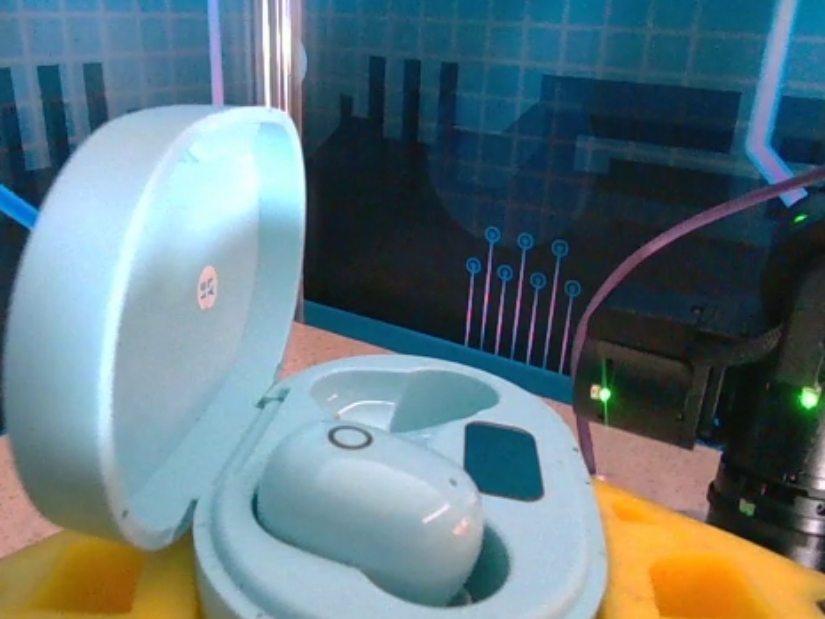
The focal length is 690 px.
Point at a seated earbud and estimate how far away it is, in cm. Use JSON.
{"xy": [366, 509], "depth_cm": 5.6}
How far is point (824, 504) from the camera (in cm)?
28.8
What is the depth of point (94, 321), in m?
0.05
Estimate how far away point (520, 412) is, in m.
0.08
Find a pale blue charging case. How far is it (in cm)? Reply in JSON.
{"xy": [543, 598], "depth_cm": 5.4}
